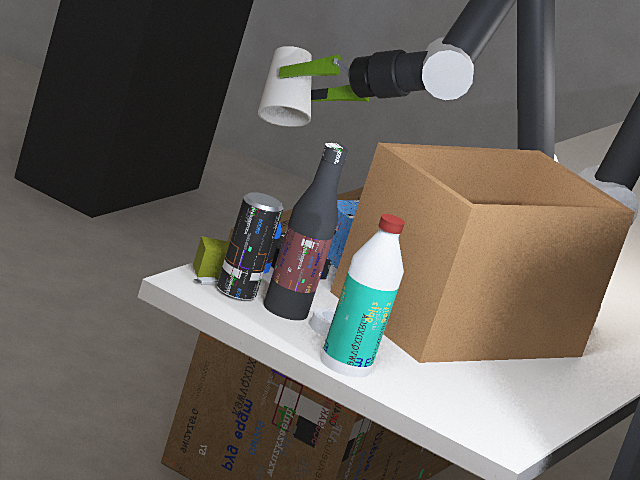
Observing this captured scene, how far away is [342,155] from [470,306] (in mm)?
260

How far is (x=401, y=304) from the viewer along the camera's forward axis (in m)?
2.802

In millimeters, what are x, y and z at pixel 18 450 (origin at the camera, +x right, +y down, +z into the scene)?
(-562, 392, 4033)

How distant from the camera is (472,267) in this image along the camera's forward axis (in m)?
2.752

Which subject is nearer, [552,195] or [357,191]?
[552,195]

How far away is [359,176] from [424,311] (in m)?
3.167

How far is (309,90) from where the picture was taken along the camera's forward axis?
3210mm

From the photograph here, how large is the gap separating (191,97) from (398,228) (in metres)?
2.839

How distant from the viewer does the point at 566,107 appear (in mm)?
5669

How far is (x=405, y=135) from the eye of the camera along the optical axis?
584.8 cm

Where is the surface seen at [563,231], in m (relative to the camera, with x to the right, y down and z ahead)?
(0.318, -0.011, 2.824)

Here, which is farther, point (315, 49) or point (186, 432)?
point (315, 49)

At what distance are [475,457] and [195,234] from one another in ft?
9.263

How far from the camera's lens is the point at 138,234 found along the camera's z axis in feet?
17.161

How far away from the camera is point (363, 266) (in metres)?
2.625

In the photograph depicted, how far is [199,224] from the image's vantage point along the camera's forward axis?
541.7 cm

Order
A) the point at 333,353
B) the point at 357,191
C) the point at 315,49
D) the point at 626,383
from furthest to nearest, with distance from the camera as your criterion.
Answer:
the point at 315,49 → the point at 357,191 → the point at 626,383 → the point at 333,353

